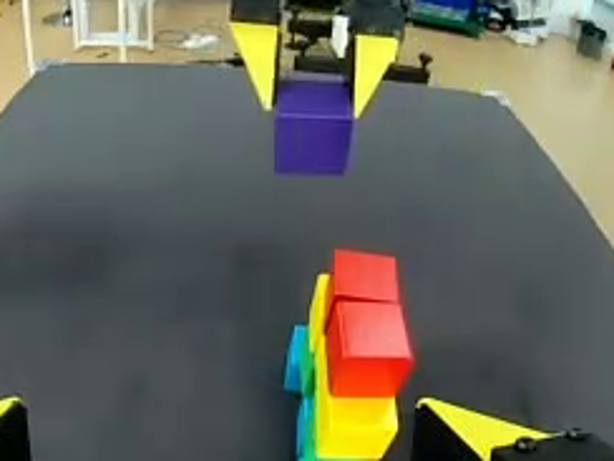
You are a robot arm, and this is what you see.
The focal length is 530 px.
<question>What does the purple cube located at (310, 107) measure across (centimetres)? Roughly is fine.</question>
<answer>about 3 cm</answer>
